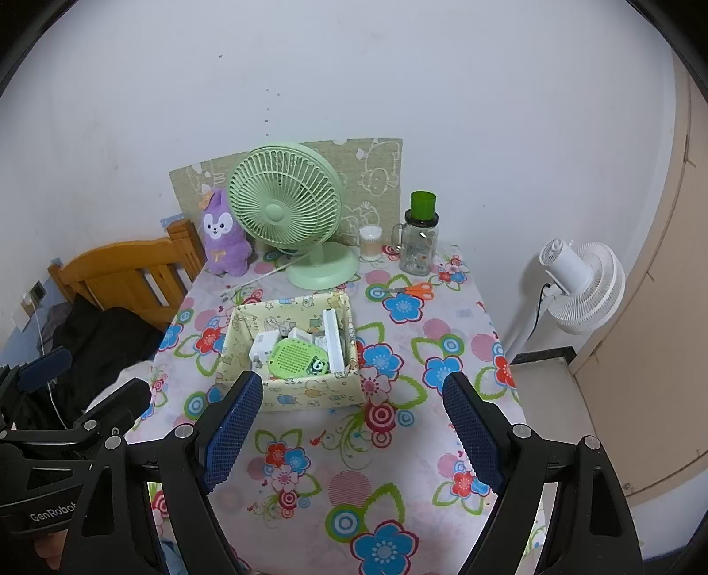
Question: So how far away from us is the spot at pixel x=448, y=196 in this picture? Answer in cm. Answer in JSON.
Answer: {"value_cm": 62.1}

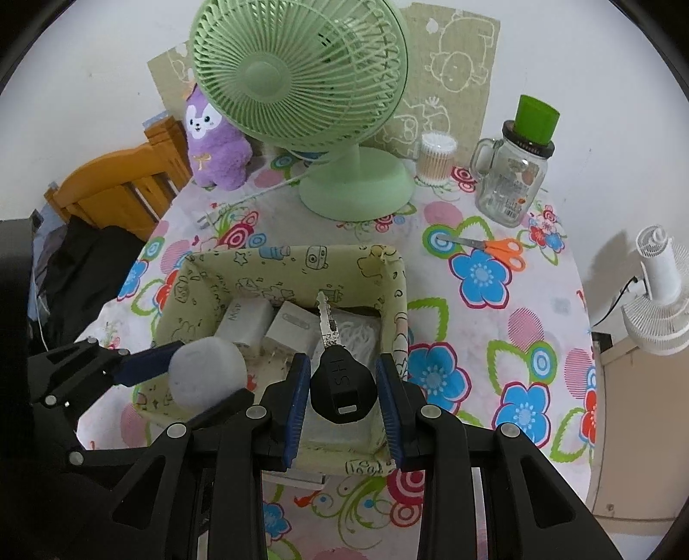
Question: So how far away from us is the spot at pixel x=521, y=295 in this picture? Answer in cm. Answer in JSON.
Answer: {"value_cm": 27.0}

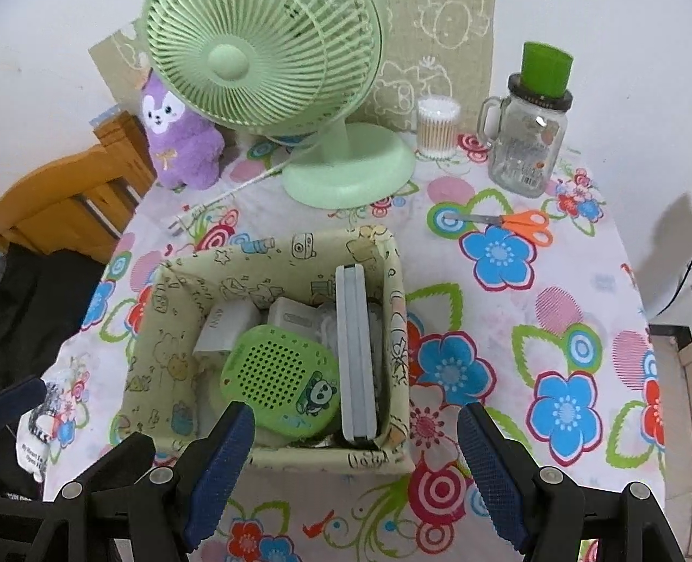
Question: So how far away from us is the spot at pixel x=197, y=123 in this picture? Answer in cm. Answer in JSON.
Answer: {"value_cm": 39.8}

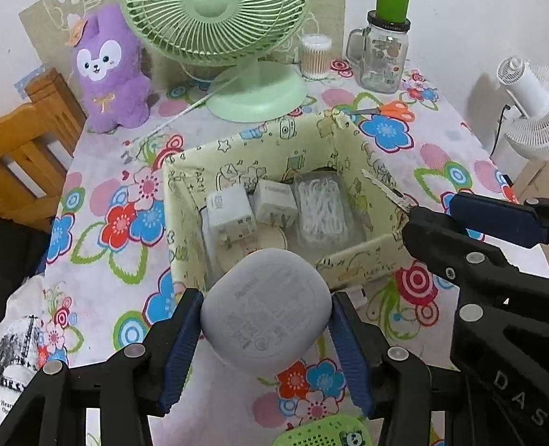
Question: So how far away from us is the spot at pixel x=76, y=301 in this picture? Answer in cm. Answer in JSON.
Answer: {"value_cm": 29.3}

